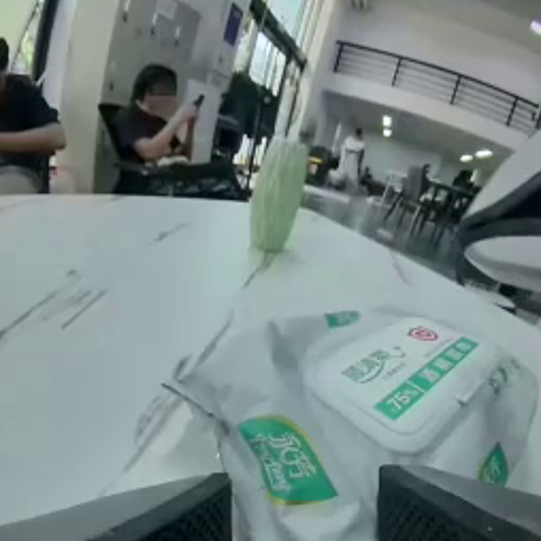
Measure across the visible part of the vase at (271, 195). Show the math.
True size ≈ 5.7 cm
Endpoints: (252, 191), (301, 203)
Apparent size = √((301 - 252)² + (203 - 191)²) = 50 px
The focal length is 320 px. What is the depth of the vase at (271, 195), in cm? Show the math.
Distance from the camera = focal length · true size / apparent size = 320 · 5.7 / 50 = 36.5 cm
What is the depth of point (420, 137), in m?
5.279
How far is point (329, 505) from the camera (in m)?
0.096
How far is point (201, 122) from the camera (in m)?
2.645
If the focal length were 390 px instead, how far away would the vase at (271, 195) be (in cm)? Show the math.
Distance from the camera = focal length · true size / apparent size = 390 · 5.7 / 50 = 44.5 cm
